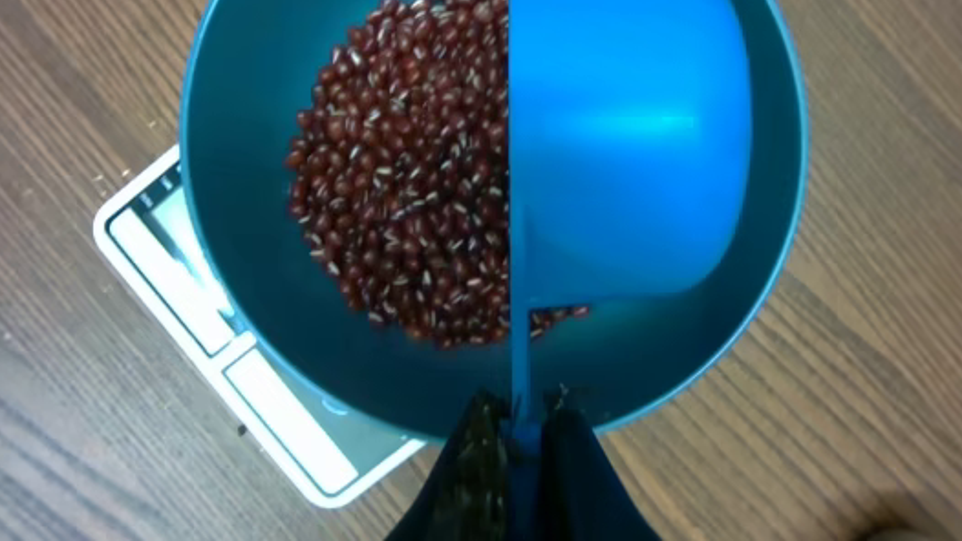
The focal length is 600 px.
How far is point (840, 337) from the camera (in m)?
0.274
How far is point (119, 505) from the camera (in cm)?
24.3
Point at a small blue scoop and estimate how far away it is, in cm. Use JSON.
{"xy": [628, 59], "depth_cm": 10.1}
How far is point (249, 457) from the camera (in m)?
0.248
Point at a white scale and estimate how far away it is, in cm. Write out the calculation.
Location: (335, 452)
Edge pixels: (127, 187), (374, 483)
Apparent span = √((374 - 127)² + (483 - 187)²) = 386 px
Real span ≈ 15.2 cm
Depth = focal length · real span / apparent span = 600 · 15.2 / 386 = 23.6 cm
